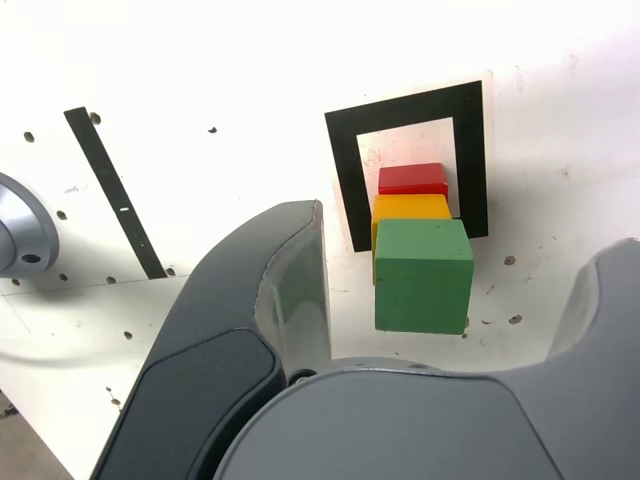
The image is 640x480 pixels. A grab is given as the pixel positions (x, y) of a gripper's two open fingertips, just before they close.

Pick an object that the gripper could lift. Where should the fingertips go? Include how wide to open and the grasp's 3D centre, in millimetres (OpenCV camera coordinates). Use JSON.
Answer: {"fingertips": [[355, 263], [484, 259]], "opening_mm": 63, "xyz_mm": [51, 11, 196]}

